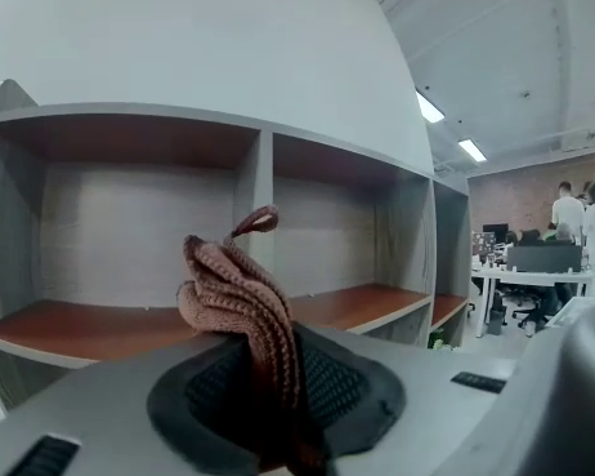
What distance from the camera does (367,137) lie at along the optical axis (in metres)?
0.435

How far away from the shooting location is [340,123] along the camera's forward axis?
0.395m

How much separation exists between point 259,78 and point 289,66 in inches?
3.57

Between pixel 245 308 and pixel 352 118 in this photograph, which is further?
pixel 352 118

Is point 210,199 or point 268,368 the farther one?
point 210,199

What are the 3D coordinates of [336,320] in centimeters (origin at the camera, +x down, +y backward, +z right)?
(10.5, -23.9, 5.1)

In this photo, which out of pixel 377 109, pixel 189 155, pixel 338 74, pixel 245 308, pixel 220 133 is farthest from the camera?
pixel 377 109

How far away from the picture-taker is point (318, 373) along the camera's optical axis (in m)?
0.082

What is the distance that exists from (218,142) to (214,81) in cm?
19.8

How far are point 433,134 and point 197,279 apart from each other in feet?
13.754

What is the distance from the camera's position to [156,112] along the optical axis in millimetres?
123

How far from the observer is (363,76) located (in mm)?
451

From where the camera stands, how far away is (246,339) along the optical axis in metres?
0.094

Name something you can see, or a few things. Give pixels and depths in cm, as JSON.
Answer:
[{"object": "brown knitted cloth", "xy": [237, 296], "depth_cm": 9.3}]

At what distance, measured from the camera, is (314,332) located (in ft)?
0.325

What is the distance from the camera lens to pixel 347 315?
10.11 inches

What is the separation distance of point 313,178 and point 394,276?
0.261 metres

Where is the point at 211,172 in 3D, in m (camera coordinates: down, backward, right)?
(-0.099, -0.264, -0.128)
